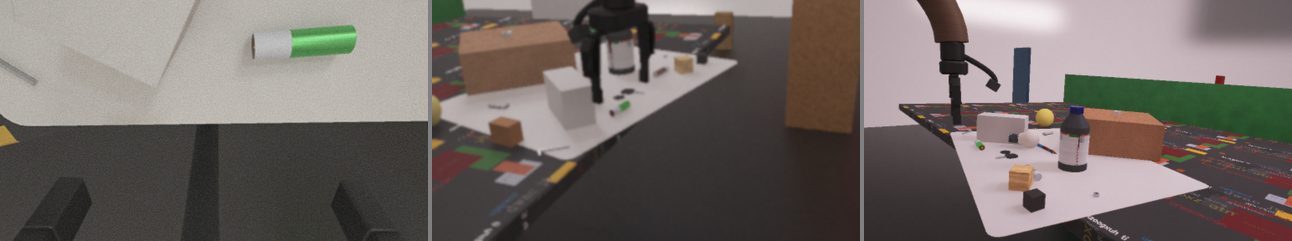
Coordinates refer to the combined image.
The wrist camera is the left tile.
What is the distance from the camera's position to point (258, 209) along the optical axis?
1376 mm

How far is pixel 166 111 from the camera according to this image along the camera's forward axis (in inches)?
6.23

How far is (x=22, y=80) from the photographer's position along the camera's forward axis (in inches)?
5.85

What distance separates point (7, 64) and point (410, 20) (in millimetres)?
223

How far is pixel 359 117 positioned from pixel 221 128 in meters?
0.95

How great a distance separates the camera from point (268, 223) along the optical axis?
143.3cm

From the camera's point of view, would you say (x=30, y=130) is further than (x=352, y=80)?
Yes

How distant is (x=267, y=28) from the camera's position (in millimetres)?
132

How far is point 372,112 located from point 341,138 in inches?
42.92

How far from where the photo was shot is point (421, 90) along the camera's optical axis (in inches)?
5.86

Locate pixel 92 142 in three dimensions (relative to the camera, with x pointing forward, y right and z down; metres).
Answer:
(1.157, -0.574, 0.105)

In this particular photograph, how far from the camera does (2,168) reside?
124.4cm

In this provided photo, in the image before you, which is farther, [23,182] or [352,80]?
[23,182]

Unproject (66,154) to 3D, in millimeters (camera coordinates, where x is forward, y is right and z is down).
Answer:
(1195, -716, 167)

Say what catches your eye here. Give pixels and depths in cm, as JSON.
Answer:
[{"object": "battery", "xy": [303, 42], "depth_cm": 12.2}]

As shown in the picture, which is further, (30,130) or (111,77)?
(30,130)

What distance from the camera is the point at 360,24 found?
13.0 centimetres

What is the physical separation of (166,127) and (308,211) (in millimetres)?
922
